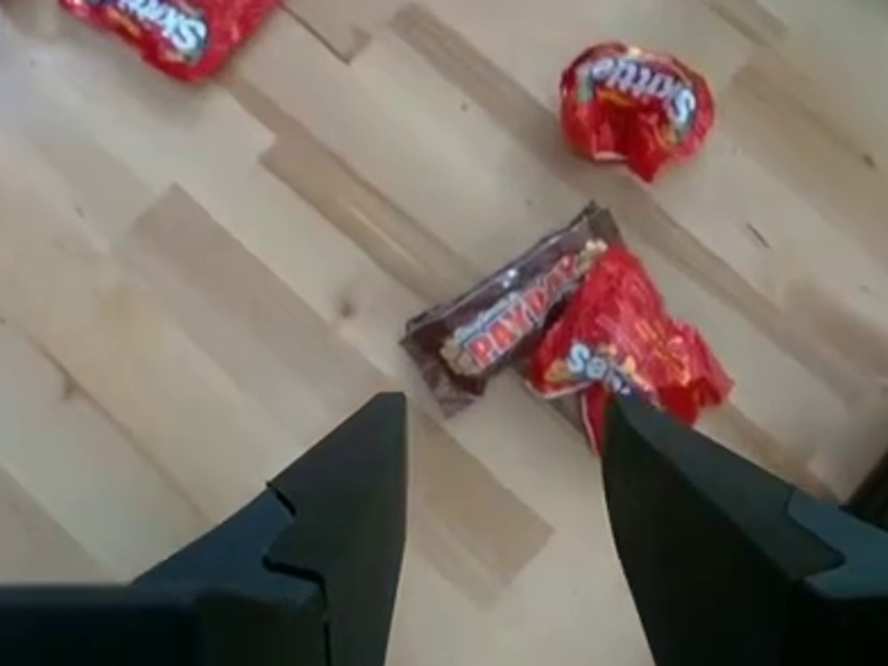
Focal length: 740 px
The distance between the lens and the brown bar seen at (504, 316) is 0.288 m.
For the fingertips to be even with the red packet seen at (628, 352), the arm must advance 0.162 m.
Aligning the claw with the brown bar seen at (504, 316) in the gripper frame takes 0.009 m to the right and 0.048 m down.
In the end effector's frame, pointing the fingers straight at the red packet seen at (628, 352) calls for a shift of 0.056 m to the right and 0.059 m down.
